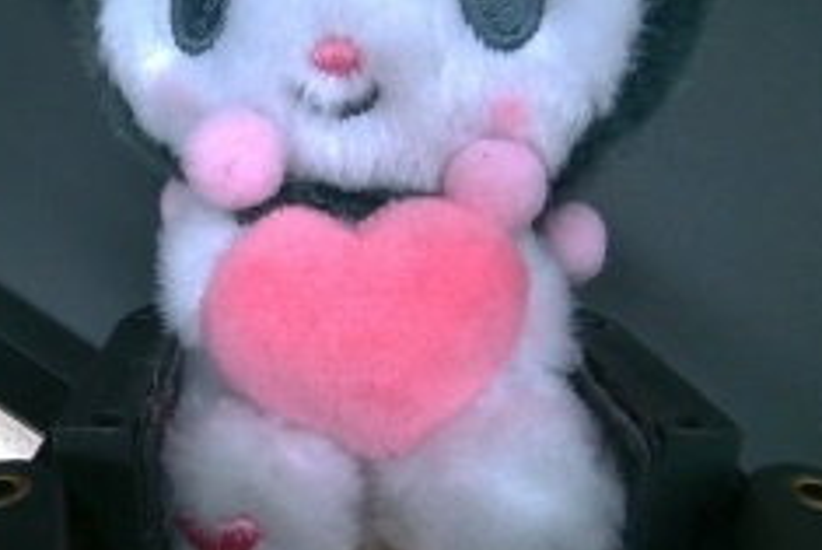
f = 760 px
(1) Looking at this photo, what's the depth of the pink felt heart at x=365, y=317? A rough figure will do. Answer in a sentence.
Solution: The distance between the lens and the pink felt heart at x=365, y=317 is 6 cm.
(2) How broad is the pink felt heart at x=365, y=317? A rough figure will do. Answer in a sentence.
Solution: The pink felt heart at x=365, y=317 is approximately 2 cm in width.
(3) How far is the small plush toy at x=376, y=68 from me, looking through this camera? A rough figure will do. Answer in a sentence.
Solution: The small plush toy at x=376, y=68 lies at roughly 6 cm from the camera.
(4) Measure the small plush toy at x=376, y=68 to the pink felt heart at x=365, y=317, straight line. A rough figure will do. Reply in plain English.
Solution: Straight-line distance, the small plush toy at x=376, y=68 to the pink felt heart at x=365, y=317: 2 cm.
